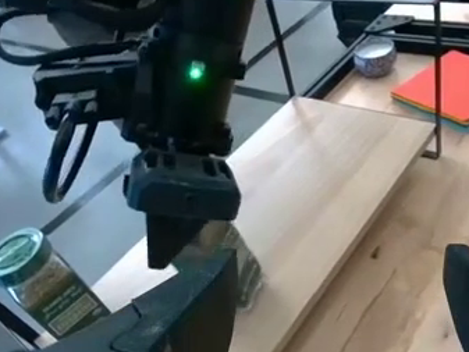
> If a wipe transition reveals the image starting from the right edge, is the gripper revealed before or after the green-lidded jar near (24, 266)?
before
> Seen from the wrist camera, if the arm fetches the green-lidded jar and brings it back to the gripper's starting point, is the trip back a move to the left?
no
